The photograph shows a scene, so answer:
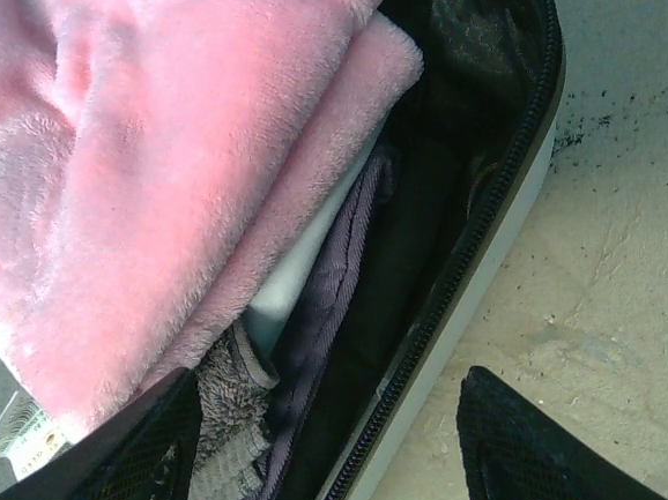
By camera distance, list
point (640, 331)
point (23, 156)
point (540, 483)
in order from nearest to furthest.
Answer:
point (540, 483) < point (23, 156) < point (640, 331)

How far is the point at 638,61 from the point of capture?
0.206 metres

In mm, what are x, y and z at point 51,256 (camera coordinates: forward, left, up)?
(152, 97, -2)

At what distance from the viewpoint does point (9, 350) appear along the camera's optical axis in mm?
151

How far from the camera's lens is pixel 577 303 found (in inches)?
8.00

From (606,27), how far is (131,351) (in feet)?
0.814

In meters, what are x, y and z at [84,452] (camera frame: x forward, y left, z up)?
(0.061, 0.034, -0.028)

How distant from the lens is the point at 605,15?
0.216 m

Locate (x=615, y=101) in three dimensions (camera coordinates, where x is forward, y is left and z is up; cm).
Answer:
(20.8, -13.0, 6.9)

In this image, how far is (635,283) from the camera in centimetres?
19.4

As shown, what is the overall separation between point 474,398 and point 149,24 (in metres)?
0.153

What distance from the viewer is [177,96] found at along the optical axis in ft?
0.455

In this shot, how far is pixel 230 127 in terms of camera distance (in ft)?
0.423

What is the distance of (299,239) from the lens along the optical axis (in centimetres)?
15.7

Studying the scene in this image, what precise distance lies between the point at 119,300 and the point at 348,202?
85mm

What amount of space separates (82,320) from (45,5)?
14.0 cm

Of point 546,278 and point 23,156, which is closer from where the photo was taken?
point 23,156

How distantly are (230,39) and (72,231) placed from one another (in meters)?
0.081

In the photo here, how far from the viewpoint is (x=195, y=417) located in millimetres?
94

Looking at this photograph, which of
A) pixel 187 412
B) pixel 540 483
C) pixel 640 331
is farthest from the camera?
pixel 640 331

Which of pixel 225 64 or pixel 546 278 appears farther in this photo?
pixel 546 278

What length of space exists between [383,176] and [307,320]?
62 millimetres

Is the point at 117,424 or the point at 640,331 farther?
the point at 640,331
